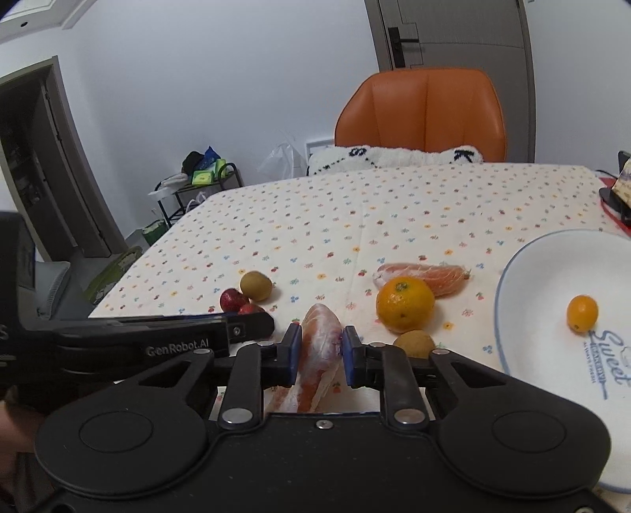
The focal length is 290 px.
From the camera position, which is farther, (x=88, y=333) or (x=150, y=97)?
(x=150, y=97)

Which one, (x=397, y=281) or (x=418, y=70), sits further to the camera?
(x=418, y=70)

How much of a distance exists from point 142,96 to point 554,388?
8.017 feet

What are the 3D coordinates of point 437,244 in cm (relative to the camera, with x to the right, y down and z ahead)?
(10.6, -1.5, 26.4)

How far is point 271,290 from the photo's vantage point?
264mm

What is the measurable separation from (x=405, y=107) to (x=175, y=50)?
5.529ft

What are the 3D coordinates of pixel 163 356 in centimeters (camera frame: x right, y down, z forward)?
(-6.9, 4.1, 10.7)

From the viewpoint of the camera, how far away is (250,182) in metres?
1.907

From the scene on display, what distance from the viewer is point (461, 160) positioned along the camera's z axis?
1.855 ft

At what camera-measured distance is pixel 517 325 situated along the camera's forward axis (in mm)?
145

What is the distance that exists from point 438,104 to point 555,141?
3.255 ft

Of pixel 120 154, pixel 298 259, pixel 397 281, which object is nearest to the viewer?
pixel 397 281

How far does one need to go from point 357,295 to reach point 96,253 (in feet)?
10.640

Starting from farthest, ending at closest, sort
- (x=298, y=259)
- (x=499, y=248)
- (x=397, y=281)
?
(x=298, y=259), (x=499, y=248), (x=397, y=281)

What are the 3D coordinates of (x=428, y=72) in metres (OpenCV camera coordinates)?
(0.285, -0.516, 0.649)

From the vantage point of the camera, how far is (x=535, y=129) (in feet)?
4.082

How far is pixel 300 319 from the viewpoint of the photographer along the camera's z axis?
0.226 meters

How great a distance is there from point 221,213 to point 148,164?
2073 mm

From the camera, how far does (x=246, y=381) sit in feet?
0.232

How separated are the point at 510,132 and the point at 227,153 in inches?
70.20

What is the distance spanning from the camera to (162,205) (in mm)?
1918

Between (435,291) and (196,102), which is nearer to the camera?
(435,291)

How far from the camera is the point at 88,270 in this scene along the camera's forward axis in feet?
7.446
